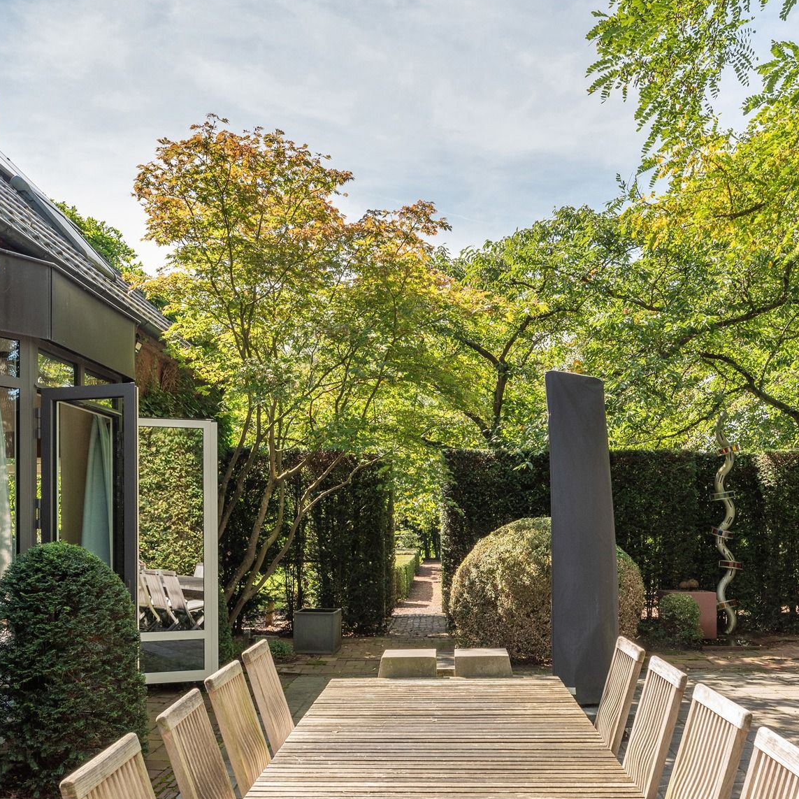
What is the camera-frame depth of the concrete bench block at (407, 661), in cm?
450.4
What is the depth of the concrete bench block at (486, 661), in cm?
455.9
